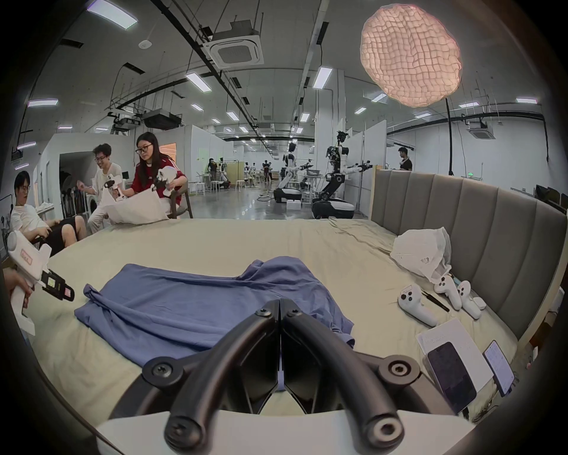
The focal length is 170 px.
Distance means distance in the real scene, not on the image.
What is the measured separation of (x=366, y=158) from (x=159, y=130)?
26.453 feet

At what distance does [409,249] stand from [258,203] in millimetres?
3899

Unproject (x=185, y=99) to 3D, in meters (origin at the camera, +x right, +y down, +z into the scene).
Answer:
(-4.155, -5.402, 4.862)

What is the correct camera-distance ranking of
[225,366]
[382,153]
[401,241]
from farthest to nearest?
[382,153], [401,241], [225,366]

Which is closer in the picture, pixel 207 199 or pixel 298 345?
pixel 298 345

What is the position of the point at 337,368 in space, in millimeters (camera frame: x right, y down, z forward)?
(20, 53, 47)

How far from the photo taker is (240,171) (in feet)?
21.669

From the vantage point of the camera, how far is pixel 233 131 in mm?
6658

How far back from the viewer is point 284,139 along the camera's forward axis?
6.623 meters

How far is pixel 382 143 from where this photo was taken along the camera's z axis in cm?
218.9

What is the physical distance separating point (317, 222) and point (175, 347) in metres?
0.910

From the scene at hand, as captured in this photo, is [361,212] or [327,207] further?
[361,212]

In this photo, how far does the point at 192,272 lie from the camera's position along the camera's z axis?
1.502ft

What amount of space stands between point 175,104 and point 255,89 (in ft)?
11.374

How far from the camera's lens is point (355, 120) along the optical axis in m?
5.843

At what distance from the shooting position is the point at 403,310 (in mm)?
317

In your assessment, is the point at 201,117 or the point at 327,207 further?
the point at 201,117

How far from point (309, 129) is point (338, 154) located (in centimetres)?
523.7

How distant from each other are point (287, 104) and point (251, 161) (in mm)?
3100

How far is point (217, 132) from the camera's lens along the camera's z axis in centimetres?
651.6

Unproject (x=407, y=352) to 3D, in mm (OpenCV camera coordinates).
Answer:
(239, 241, 208)

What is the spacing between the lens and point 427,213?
0.560 metres

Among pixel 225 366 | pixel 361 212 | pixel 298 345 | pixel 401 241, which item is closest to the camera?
pixel 225 366
